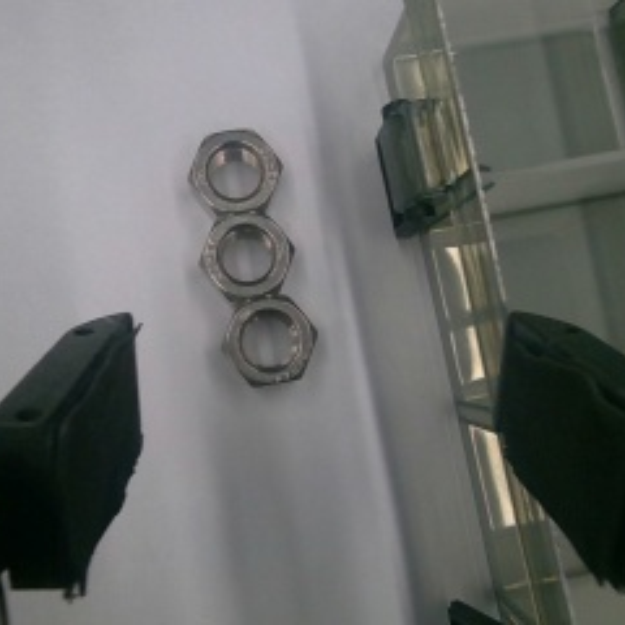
### Is the small silver nut located at (233, 147) less wide than 47 millimeters? True or false?
True.

### Based on the image, is the steel nut located at (246, 225) less than 50 millimeters across? True or false?
True.

### For the small silver nut located at (233, 147) to reach the location of the steel nut located at (246, 225), what distances along the camera's left/right, up/down and forward/back are needed? [mm] Positive means left and up and forward.
(-3, -20, -3)

